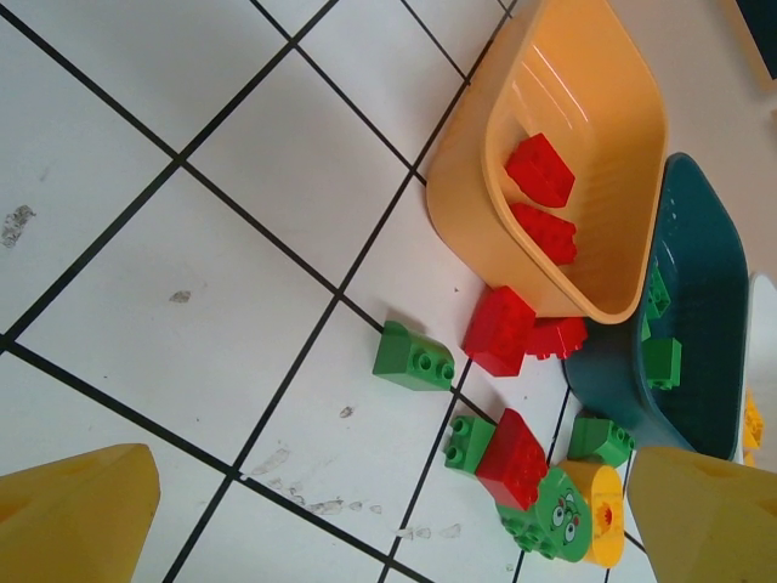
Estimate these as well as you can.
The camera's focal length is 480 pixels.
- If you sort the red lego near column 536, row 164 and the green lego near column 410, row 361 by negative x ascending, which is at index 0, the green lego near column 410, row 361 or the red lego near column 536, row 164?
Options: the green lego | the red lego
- the red lego
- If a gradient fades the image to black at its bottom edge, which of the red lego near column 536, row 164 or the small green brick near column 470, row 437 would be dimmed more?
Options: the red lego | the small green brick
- the small green brick
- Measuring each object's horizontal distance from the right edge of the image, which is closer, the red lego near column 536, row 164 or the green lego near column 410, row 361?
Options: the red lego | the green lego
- the red lego
